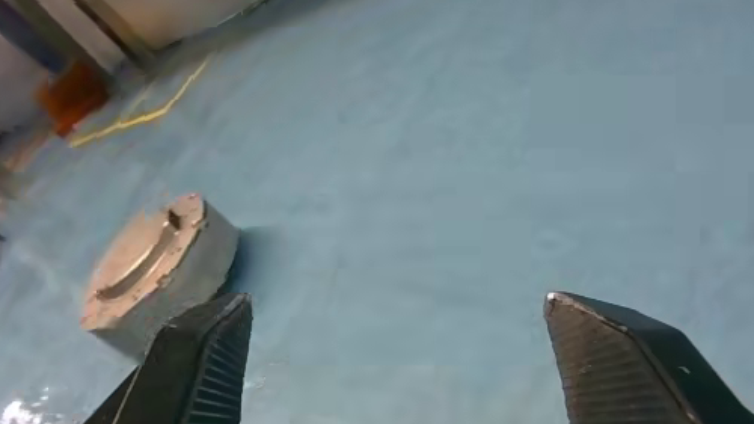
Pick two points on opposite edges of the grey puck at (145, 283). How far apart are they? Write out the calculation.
True span ≈ 9.5 cm
Edges: (95, 334), (217, 212)
Span in the image = √((217 - 95)² + (334 - 212)²) = 173 px
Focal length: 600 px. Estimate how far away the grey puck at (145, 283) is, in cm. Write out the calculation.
Distance from the camera = focal length · true span / span in the image = 600 · 9.5 / 173 = 32.9 cm
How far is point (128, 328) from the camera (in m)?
0.32
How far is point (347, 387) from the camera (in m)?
0.23
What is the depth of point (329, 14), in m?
0.53
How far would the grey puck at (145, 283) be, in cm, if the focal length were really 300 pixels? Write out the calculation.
Distance from the camera = focal length · true span / span in the image = 300 · 9.5 / 173 = 16.5 cm
